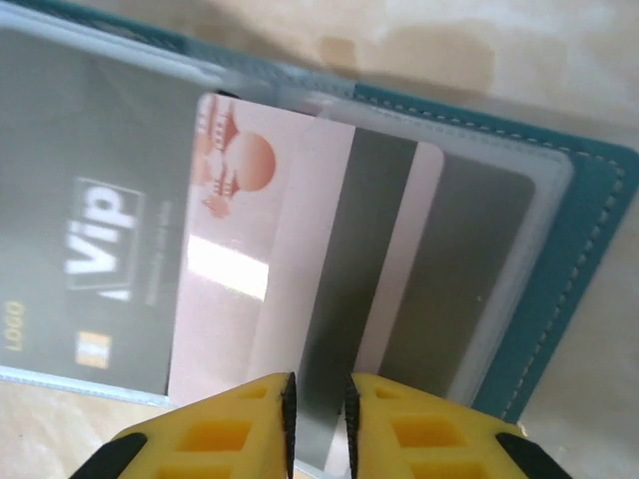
> Give me the depth of the whitish credit card seen at (259, 248). (in millimeters)
The z-distance from the camera to the whitish credit card seen at (259, 248) is 90 mm.
> Estimate the camera's range to the surface at (620, 426). (in millimeters)
The z-distance from the camera to the surface at (620, 426) is 84 mm.
> What is the depth value of the surface at (81, 135)? (in millimeters)
From where the picture was taken, the surface at (81, 135) is about 90 mm away.
> Work out how far the surface at (589, 213) is from the camera's viewpoint. (in millimeters)
Relative to the camera, the surface at (589, 213) sits at a depth of 75 mm.
> What is the distance between the camera and the surface at (518, 358)? (in millimeters)
The z-distance from the camera to the surface at (518, 358) is 84 mm.
> Length of the straight line joining the whitish credit card seen at (259, 248) and the surface at (620, 426)? (in millimeters)
From the whitish credit card seen at (259, 248) to the surface at (620, 426) it is 88 mm.
